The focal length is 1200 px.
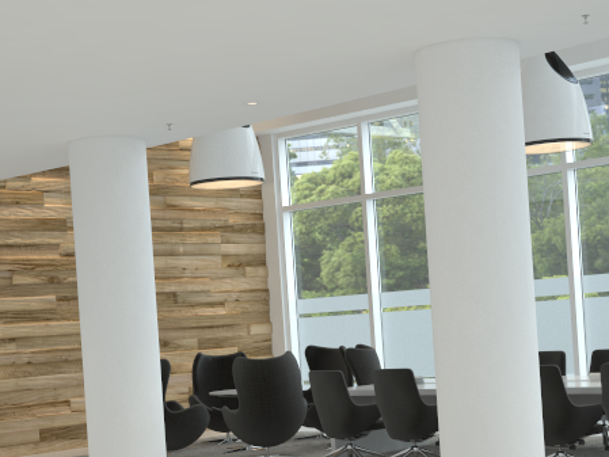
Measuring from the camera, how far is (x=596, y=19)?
723cm

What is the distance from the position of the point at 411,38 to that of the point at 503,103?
2.29ft

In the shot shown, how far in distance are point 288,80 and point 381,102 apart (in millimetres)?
8185

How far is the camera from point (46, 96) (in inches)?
330

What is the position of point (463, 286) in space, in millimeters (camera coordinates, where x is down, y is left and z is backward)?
(361, -975, -7396)

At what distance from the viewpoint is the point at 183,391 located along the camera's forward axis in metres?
16.8

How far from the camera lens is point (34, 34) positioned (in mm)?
6689

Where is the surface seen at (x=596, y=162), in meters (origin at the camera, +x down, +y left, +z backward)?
(-0.80, -3.54, -14.73)

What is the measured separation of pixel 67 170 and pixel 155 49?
8948mm

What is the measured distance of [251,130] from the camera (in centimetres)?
1390

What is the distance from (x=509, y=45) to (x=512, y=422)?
233 cm

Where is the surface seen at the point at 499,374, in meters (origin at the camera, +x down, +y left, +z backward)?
(0.90, -1.19, -7.31)

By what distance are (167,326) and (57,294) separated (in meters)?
1.78

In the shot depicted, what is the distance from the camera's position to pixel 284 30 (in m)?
6.98

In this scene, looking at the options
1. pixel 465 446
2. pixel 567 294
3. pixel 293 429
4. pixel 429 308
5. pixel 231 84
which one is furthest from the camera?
pixel 429 308

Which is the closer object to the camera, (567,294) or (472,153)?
(472,153)

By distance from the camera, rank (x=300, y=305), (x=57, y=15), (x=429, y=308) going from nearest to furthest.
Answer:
(x=57, y=15), (x=429, y=308), (x=300, y=305)

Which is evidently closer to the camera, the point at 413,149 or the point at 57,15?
the point at 57,15

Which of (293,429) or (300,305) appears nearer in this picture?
(293,429)

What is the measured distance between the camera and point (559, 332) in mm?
15198

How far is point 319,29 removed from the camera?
7.00 m

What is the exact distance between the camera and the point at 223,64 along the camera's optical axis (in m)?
7.74

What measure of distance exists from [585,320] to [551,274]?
29.6 inches
